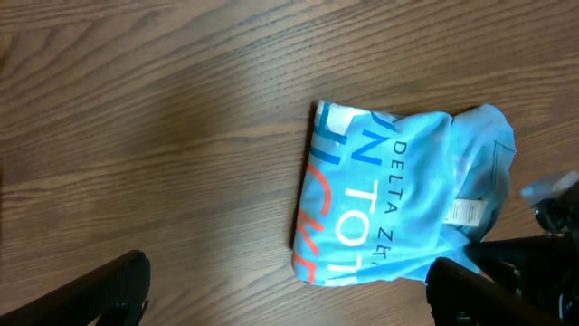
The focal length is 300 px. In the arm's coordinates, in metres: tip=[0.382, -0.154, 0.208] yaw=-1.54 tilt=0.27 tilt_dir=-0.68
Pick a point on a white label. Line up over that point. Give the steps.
White label: pixel (467, 209)
Spot straight below the gripper: (251, 145)
Error right in the picture ~ 0.230 m
Error up in the picture ~ -0.070 m
Picture right, in the arm's axes = (cos(yaw), sin(yaw)) = (cos(-1.54), sin(-1.54)) = (0.031, -1.000)
Picture up, in the arm's axes = (-sin(yaw), cos(yaw)) = (1.000, 0.031)
Move = error right * picture right + error up * picture up = 0.230 * (0.031, -1.000) + (-0.070) * (1.000, 0.031) = (-0.063, -0.232) m
New position = tip + move = (0.382, -0.154) + (-0.063, -0.232) = (0.319, -0.386) m
Distance to move = sqrt((-0.063)**2 + (-0.232)**2) = 0.240 m
Lined up to begin with (within 0.02 m)? 0.240 >= 0.02, so no
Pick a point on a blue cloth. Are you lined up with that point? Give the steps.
Blue cloth: pixel (394, 164)
Spot straight below the gripper: (251, 145)
Error right in the picture ~ 0.144 m
Error up in the picture ~ -0.018 m
Picture right, in the arm's axes = (cos(yaw), sin(yaw)) = (cos(-1.54), sin(-1.54)) = (0.031, -1.000)
Picture up, in the arm's axes = (-sin(yaw), cos(yaw)) = (1.000, 0.031)
Move = error right * picture right + error up * picture up = 0.144 * (0.031, -1.000) + (-0.018) * (1.000, 0.031) = (-0.014, -0.145) m
New position = tip + move = (0.382, -0.154) + (-0.014, -0.145) = (0.368, -0.299) m
Distance to move = sqrt((-0.014)**2 + (-0.145)**2) = 0.146 m
Lined up (within 0.02 m)? 0.146 >= 0.02, so no
